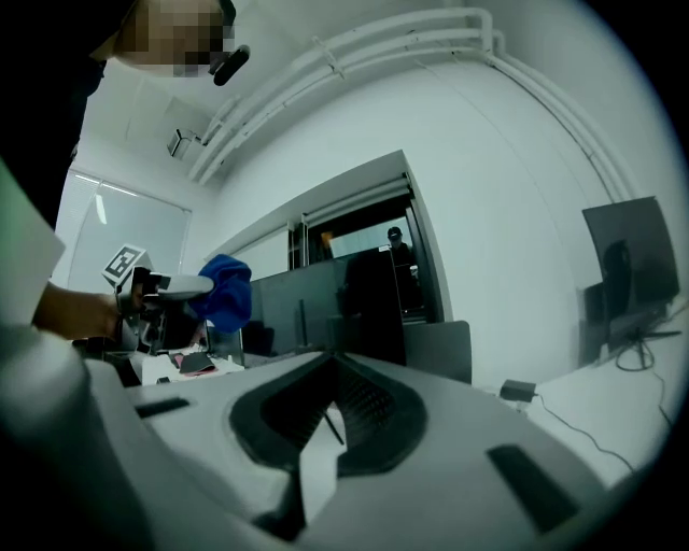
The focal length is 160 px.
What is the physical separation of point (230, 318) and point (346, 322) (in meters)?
0.25

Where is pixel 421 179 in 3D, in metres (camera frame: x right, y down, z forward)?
(0.346, -0.393, 0.572)

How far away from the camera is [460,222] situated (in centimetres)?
48.6

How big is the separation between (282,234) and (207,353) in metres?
1.16

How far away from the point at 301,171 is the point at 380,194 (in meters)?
0.53

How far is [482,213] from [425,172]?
282 millimetres

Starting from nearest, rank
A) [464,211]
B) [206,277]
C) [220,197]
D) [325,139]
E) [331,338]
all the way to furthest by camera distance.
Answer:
[206,277] → [331,338] → [464,211] → [325,139] → [220,197]

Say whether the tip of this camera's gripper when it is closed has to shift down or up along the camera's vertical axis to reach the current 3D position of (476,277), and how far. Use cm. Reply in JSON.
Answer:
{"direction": "up", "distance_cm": 4.5}

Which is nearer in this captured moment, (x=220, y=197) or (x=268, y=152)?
(x=268, y=152)

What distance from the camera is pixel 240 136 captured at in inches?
45.55

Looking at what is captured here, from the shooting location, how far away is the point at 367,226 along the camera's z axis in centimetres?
98.1

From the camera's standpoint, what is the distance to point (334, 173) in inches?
31.64

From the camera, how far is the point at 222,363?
2.944ft

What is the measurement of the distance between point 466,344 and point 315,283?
1.489 feet

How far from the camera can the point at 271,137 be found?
4.478 ft

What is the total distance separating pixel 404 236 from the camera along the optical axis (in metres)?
0.87

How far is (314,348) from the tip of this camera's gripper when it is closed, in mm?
338

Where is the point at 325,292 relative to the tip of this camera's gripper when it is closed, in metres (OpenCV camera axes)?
(-0.024, -0.008, 0.309)

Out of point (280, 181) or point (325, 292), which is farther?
point (280, 181)

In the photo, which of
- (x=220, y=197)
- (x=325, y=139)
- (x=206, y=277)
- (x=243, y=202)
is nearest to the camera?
(x=206, y=277)

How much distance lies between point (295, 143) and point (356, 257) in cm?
129.2

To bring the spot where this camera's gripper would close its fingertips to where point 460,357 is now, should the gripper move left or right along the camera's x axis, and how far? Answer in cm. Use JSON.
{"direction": "right", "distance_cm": 34.9}

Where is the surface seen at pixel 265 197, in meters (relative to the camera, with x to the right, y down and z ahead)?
(-0.541, -0.580, 1.101)

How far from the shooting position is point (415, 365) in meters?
0.42

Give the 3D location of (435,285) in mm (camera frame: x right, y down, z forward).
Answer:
(462, 53, 700)

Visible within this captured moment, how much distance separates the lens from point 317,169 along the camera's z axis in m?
0.88

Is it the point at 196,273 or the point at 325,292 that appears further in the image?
the point at 196,273
